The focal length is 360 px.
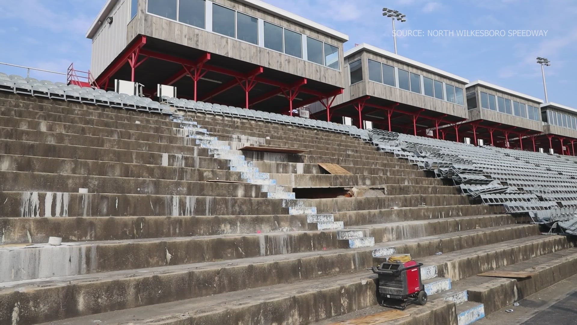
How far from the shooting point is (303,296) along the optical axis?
3.22 metres

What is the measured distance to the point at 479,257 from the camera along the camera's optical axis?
5.57 meters

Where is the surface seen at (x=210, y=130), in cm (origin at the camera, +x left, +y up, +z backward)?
(211, 86, -979)

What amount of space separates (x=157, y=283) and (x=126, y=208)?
1.54m

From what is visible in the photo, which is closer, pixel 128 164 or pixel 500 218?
pixel 128 164

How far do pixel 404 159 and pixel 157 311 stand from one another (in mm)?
10965

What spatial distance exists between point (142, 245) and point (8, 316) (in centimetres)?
119

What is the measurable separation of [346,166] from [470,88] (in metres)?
24.8

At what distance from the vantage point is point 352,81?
73.2ft

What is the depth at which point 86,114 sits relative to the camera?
7.96 metres

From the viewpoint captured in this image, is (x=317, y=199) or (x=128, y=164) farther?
(x=317, y=199)

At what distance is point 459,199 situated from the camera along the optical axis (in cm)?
941

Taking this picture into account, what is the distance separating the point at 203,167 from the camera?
6.30m

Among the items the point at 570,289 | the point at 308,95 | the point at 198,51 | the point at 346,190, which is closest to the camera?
the point at 570,289

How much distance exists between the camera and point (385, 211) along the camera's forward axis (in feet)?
22.4

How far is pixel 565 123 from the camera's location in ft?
120

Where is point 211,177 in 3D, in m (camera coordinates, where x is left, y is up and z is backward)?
(1.26, -0.24, -5.93)

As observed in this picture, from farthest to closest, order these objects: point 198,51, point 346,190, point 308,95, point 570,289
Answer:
1. point 308,95
2. point 198,51
3. point 346,190
4. point 570,289

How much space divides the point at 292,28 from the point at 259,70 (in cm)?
320

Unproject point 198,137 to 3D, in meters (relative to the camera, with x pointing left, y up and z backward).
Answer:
(2.07, 0.56, -8.34)

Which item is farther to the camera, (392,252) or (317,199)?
(317,199)

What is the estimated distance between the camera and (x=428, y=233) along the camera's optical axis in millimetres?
6637

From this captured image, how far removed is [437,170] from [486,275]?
6.00 meters
